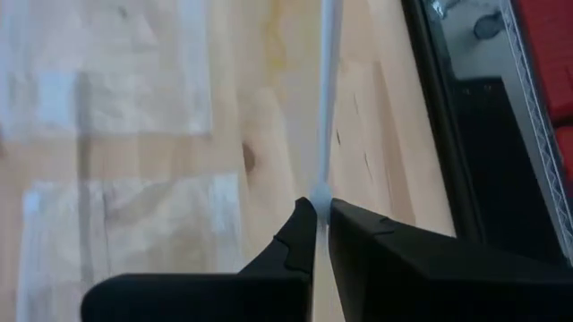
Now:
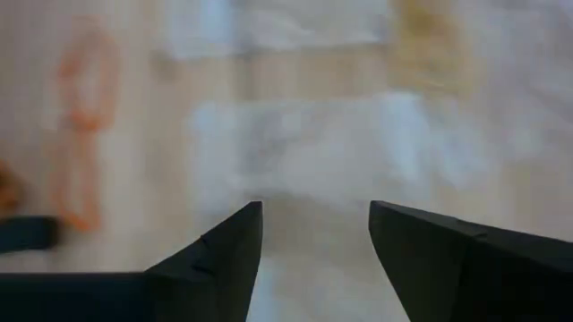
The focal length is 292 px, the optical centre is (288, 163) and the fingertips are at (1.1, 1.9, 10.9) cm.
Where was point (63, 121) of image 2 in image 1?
out of view
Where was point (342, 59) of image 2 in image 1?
[174, 144]
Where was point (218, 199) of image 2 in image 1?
[48, 273]
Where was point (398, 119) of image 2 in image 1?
[220, 194]
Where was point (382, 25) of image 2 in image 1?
[208, 118]
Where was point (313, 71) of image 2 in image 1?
[149, 153]
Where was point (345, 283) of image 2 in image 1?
out of view
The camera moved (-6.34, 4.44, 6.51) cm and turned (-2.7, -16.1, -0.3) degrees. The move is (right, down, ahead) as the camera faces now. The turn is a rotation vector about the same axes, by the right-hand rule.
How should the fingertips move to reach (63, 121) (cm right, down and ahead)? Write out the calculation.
Same point in image 1: out of view, so can't triangulate
Depth ≈ 19.7 cm
Right of the camera ≈ -15.4 cm
Down from the camera ≈ -2.9 cm
From the fingertips = (right, down, depth) − fingertips = (-15.4, -2.9, 19.7) − (1.1, 1.9, 10.9) = (-16.5, -4.8, 8.8) cm
Between the fingers? no
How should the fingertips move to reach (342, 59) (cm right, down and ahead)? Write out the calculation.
Same point in image 1: (174, 144)
Lens distortion: small
With the camera's turn undone = (174, 144) rotated by (2.7, 16.1, 0.3) degrees = (261, 131)
Disparity in x = 261 − 342 = -81 px
Pixels from centre = 261 − 288 = -27 px
Depth = (focal length × move right − pixels from centre × move ahead) / disparity = (292 × (-6.34) − (-27) × 6.51) / (-81) = (-1851.28 − (-175.77)) / (-81) = -1675.51 / (-81) = 20.7 cm
Right of the camera = (x − centre x) × depth / focal length = (342 − 288) × 20.7 / 292 = 3.8 cm
Down from the camera = (y − centre y) × depth / focal length = (59 − 163) × 20.7 / 292 = -7.4 cm
From the fingertips = (right, down, depth) − fingertips = (3.8, -7.4, 20.7) − (1.1, 1.9, 10.9) = (2.7, -9.3, 9.8) cm
Between the fingers? no
